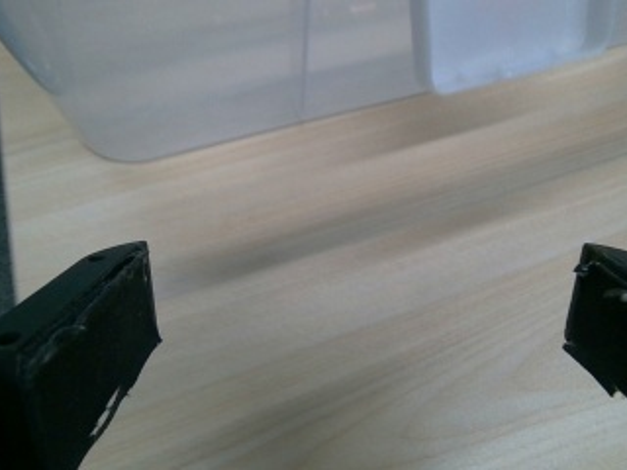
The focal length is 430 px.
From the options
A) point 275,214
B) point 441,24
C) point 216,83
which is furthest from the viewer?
point 275,214

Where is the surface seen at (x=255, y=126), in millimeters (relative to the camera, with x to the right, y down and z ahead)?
(-24, -46, 180)

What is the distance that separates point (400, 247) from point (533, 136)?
8.8 centimetres

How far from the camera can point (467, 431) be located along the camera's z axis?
142 mm

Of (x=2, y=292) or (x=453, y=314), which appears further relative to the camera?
(x=2, y=292)

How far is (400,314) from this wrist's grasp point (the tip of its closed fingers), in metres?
0.053

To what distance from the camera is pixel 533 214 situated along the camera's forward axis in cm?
17.7

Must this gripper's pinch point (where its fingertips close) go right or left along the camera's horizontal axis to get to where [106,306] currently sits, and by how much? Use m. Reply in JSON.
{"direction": "left", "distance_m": 0.048}

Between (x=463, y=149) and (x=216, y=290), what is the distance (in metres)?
0.122

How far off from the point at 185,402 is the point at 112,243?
0.216 feet

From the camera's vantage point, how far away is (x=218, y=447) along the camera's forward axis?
0.450ft

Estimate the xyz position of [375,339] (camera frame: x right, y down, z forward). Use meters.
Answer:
(0.022, 0.038, 0.153)

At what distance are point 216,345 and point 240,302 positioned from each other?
17 mm

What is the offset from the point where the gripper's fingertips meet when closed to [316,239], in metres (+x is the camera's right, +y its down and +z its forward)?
(-0.011, -0.006, 0.054)

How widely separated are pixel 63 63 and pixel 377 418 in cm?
14.8

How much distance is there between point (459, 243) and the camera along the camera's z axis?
0.170 metres

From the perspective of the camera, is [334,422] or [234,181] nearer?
[334,422]

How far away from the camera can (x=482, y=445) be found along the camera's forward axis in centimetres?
14.1

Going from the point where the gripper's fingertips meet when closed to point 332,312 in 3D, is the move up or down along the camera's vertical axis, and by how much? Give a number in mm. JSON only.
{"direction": "down", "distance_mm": 21}

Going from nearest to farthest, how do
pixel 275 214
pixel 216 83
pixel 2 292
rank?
pixel 216 83 → pixel 275 214 → pixel 2 292

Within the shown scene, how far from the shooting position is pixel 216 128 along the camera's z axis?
0.173 m

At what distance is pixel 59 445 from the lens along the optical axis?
0.064m

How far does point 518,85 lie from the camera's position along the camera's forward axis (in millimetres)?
205

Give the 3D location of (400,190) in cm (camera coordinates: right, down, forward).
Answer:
(3.7, -1.8, 17.8)

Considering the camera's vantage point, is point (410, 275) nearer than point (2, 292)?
Yes

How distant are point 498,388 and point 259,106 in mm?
138

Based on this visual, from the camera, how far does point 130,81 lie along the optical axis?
138 mm
